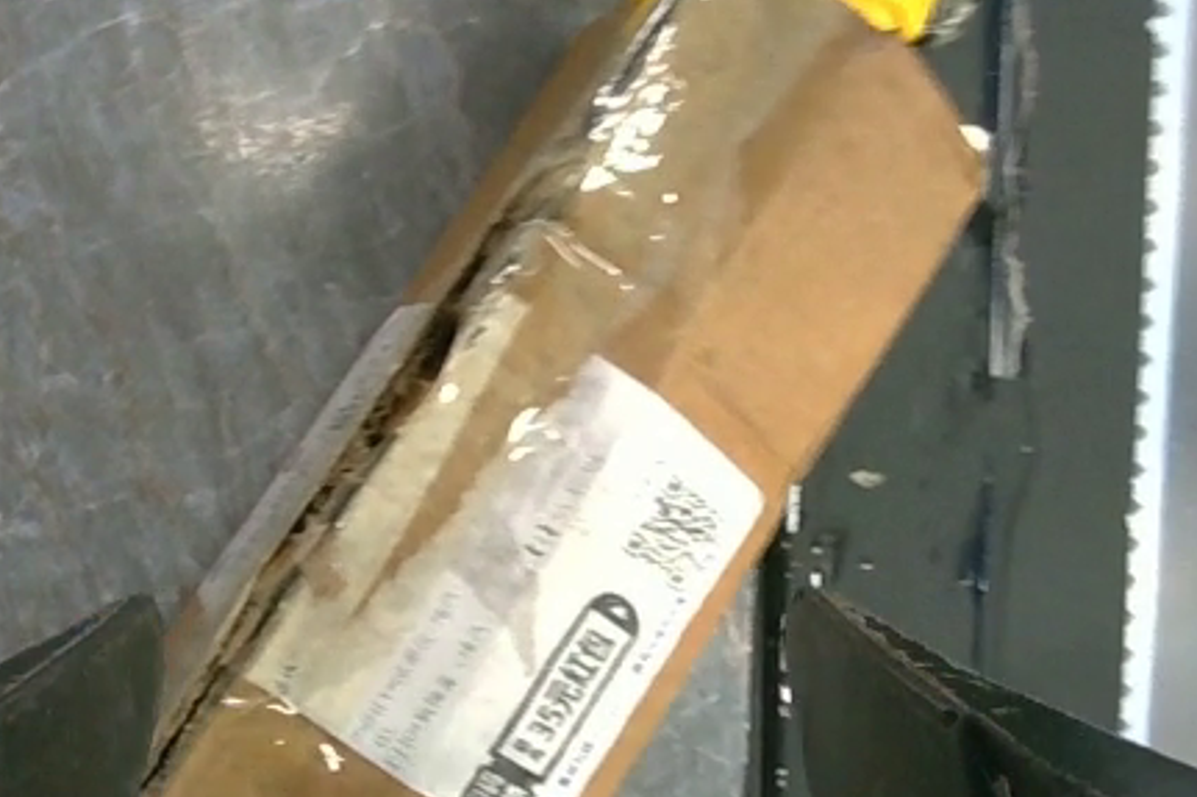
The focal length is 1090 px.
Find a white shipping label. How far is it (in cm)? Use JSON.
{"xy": [601, 537], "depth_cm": 18.6}
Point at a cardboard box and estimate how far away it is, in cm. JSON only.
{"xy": [459, 612], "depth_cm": 17.9}
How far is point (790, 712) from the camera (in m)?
0.291
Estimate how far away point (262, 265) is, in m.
0.239
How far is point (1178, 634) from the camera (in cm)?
32.8
